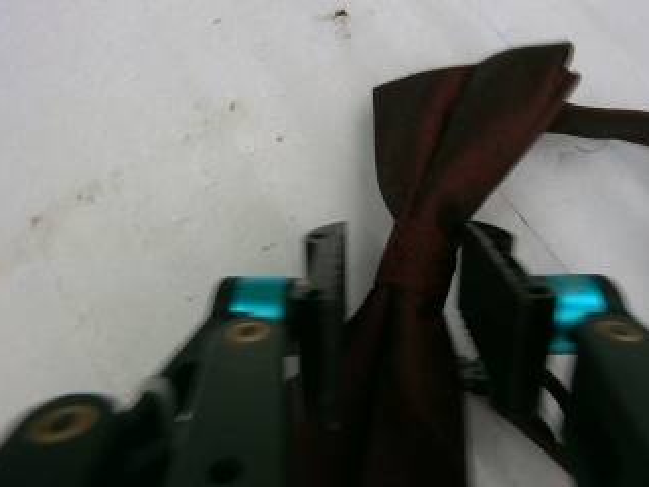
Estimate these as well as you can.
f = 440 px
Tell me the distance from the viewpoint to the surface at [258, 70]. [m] 0.150m
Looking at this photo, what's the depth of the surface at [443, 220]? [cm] 9.4cm
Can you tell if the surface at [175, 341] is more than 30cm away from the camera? no
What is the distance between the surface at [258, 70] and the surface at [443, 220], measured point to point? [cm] 9.0cm
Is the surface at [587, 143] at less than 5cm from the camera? no
